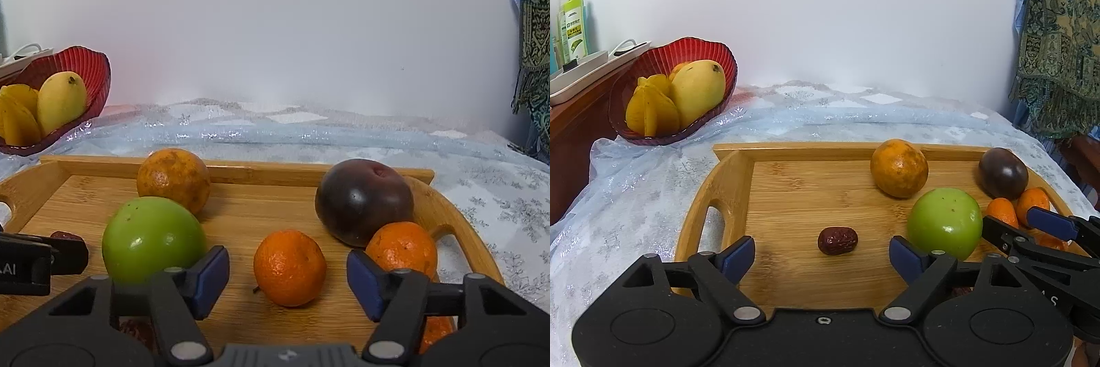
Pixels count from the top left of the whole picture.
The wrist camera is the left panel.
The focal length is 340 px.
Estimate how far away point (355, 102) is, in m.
0.598
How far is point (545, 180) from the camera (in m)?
0.345
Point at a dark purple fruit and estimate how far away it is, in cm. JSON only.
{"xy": [363, 202], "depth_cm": 19.9}
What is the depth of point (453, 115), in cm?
59.0
